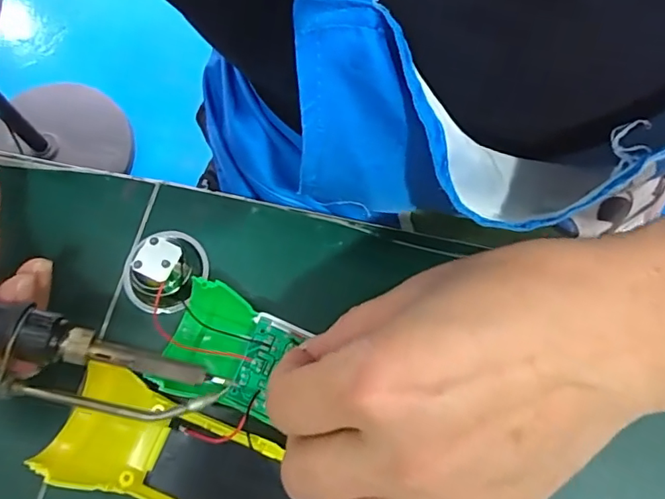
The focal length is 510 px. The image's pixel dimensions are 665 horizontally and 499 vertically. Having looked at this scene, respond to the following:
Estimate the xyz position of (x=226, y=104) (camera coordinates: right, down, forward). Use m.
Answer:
(-0.073, -0.100, 0.344)

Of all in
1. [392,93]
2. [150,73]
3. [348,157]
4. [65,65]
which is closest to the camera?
[392,93]

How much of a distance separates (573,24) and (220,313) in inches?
7.31

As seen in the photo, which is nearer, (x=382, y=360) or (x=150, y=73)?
(x=382, y=360)

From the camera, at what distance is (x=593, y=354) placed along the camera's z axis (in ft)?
0.477

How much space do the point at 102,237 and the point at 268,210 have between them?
0.090 meters

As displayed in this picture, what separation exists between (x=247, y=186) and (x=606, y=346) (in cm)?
25.6

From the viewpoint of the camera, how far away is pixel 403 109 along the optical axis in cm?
17.3

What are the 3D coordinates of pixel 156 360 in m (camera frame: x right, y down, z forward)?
(-0.067, 0.042, 0.192)

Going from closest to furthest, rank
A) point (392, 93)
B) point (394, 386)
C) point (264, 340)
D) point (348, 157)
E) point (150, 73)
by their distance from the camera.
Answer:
point (394, 386), point (392, 93), point (348, 157), point (264, 340), point (150, 73)

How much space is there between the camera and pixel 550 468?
0.152 m

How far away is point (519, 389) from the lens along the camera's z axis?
0.145m

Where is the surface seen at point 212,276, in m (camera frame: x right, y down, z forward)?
(-0.063, 0.014, 0.263)

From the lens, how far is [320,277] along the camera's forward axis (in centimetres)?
26.6

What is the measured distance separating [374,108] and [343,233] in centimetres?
10.8

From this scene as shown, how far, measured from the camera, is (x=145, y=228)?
0.270m

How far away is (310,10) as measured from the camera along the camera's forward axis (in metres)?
0.153

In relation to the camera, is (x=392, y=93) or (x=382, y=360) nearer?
(x=382, y=360)

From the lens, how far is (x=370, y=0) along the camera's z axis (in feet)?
0.493

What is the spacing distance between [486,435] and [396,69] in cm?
11.2

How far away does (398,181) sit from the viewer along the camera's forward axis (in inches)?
8.18

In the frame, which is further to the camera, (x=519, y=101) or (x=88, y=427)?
(x=88, y=427)

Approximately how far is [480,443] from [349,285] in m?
0.130
